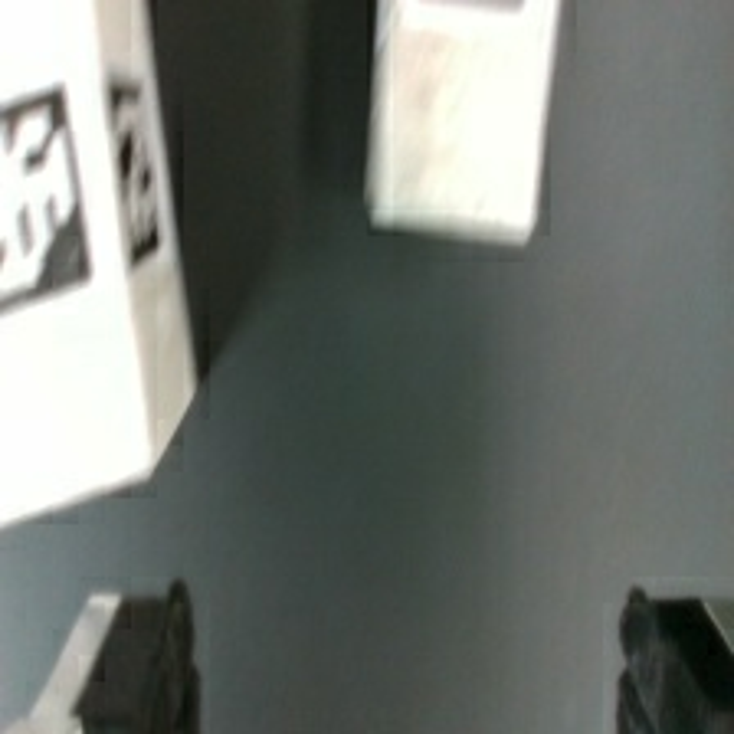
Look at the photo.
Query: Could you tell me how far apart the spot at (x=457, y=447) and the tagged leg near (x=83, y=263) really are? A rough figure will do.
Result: Approx. 89 millimeters.
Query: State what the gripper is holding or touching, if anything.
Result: The gripper isn't holding anything; the space between its fingers is empty.
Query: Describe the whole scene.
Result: Two white, block-like pieces extend into view from the top and left over a plain dark gray surface, and the left one carries black-and-white square markers. Dark gripper fingertips show at the bottom left and bottom right corners. The image is rather blurry.
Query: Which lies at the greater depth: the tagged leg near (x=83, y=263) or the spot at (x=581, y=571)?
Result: The spot at (x=581, y=571).
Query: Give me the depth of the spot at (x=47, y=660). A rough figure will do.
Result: Approx. 136 millimeters.
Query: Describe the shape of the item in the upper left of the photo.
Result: It is a straight-sided, box-like bar with flat faces and sharp edges.
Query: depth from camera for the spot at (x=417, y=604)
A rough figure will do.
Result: Approx. 142 millimeters.
